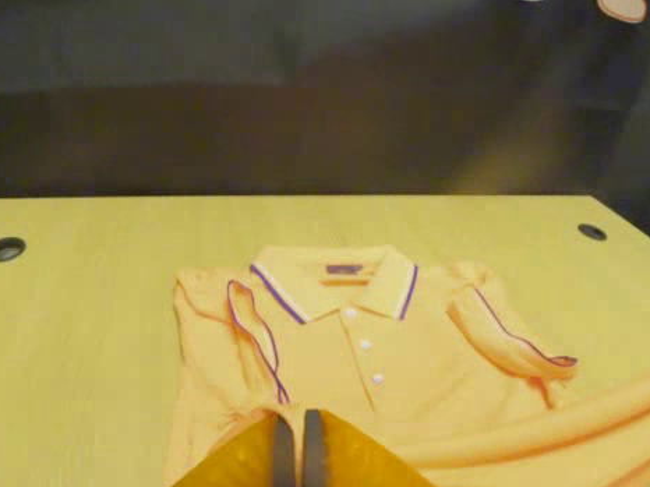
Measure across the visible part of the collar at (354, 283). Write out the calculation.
True size ≈ 15.9 cm
Opposite edges: (267, 285), (416, 283)
Size in the image = √((416 − 267)² + (285 − 283)²) = 149 px
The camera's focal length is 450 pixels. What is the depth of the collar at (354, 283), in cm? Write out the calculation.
Distance = focal length × true size ÷ size in the image = 450 × 15.9 ÷ 149 = 48.0 cm
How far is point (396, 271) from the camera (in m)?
0.481
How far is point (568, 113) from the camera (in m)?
0.661
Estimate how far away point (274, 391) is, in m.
0.329
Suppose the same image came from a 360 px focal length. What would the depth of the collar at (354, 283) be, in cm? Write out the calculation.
Distance = focal length × true size ÷ size in the image = 360 × 15.9 ÷ 149 = 38.4 cm
